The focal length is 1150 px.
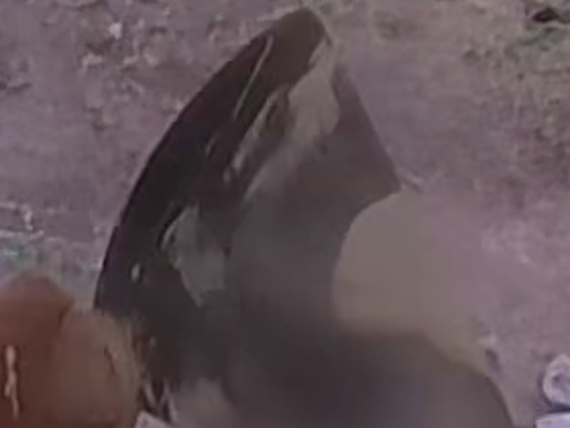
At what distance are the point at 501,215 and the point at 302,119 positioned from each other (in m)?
2.39

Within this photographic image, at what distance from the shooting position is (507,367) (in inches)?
99.77

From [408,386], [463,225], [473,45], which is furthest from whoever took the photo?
[473,45]

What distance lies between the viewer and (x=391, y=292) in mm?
335

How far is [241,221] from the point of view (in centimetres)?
34.9

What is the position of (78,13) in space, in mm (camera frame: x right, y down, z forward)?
(-523, -509, 2897)

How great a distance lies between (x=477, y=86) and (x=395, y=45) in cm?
21.5

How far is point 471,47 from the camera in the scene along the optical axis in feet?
9.41

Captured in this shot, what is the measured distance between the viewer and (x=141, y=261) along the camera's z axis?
0.35 meters

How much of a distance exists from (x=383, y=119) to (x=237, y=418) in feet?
8.09

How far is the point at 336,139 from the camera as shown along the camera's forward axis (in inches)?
13.73

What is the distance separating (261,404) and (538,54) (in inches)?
103.57

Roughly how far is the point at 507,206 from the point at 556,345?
0.34m

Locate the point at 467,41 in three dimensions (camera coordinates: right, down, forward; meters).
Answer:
(0.448, -0.424, 2.879)

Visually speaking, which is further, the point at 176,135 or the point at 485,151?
the point at 485,151

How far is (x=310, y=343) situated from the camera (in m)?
0.34

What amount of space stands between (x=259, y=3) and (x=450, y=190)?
2.162 ft

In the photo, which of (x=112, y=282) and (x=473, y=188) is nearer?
(x=112, y=282)

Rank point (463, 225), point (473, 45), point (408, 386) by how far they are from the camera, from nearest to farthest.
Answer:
point (408, 386)
point (463, 225)
point (473, 45)

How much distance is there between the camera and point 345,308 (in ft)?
1.11

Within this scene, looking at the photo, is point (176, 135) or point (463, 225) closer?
point (176, 135)

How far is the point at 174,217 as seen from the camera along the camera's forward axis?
0.35 m

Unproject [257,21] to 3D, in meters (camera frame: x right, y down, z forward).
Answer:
(-0.067, -0.470, 2.818)
